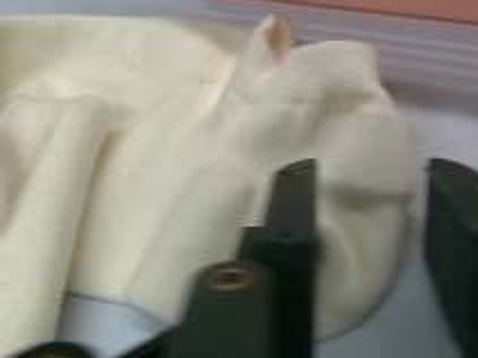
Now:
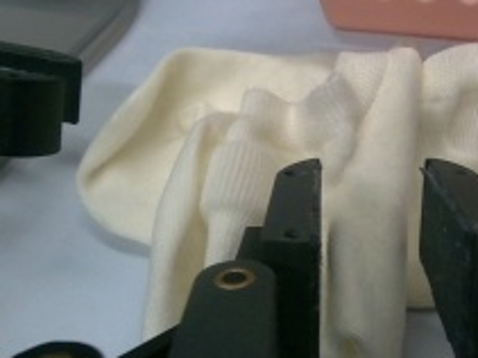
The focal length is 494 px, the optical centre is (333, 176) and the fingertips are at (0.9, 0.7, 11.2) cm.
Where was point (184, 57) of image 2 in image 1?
[8, 25]
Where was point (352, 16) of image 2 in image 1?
out of view
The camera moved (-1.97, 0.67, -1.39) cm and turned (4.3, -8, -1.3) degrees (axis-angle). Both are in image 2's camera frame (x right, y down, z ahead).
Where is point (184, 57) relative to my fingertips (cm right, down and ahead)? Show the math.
Same point in image 1: (8, 25)
Lens distortion: small
With the camera's turn undone = (8, 25) rotated by (-4.3, 8, 1.3) degrees = (107, 68)
Shift in x = 107 - 184 = -77 px
Pixels from centre = 107 - 333 = -226 px
Depth = (focal length * move right - pixels from centre * move ahead) / shift = (494 * (-1.97) - (-226) * (-1.39)) / (-77) = (-973.18 - 314.14) / (-77) = -1287.32 / (-77) = 16.7 cm
Right of the camera = (x - centre x) * depth / focal length = (184 - 333) * 16.7 / 494 = -5.0 cm
Down from the camera = (y - centre y) * depth / focal length = (57 - 176) * 16.7 / 494 = -4.0 cm
From the fingertips = (right, down, depth) - fingertips = (-5.0, -4.0, 16.7) - (0.9, 0.7, 11.2) = (-5.9, -4.7, 5.5) cm
Between the fingers? no
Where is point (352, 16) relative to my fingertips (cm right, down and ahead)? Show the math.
Same point in image 1: out of view, so can't triangulate
Estimated depth ≈ 18.2 cm
Right of the camera = (x - centre x) * depth / focal length = (352 - 333) * 18.2 / 494 = 0.7 cm
Down from the camera = (y - centre y) * depth / focal length = (16 - 176) * 18.2 / 494 = -5.9 cm
From the fingertips = (right, down, depth) - fingertips = (0.7, -5.9, 18.2) - (0.9, 0.7, 11.2) = (-0.2, -6.6, 7.0) cm
Between the fingers? no
